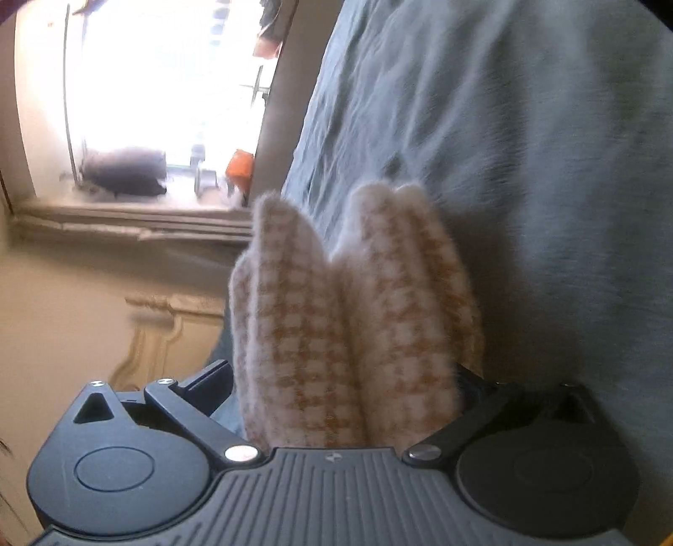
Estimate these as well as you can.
How far into the scene is the point at [410, 290], counting from the camera in m? Answer in a sentence. Answer: Looking through the camera, the point at [410, 290] is about 0.10 m away.
Need depth of the point at [219, 276] from the camera. Use m. Answer in a sentence. Answer: From the lens, the point at [219, 276] is about 1.91 m away.
Is the point at [260, 168] in front of the point at [219, 459], as seen from the camera? (Y/N) Answer: N
whats closer to the camera the point at [444, 40] or the point at [218, 269]
Answer in a sentence. Answer: The nearer to the camera, of the point at [444, 40] and the point at [218, 269], is the point at [444, 40].
How far is the point at [174, 307] from where the picture was taken in m? Answer in a sentence. Answer: The point at [174, 307] lies at roughly 1.67 m from the camera.
Please give distance of the point at [219, 276] from the point at [410, 290]. Use m. Answer in a sentence. Answer: The point at [410, 290] lies at a distance from the point at [219, 276] of about 1.96 m.
how far between the point at [219, 459] and the point at [260, 168]
Use m. Answer in a sentence. Answer: A straight line from the point at [219, 459] to the point at [260, 168] would be 1.79 m long.
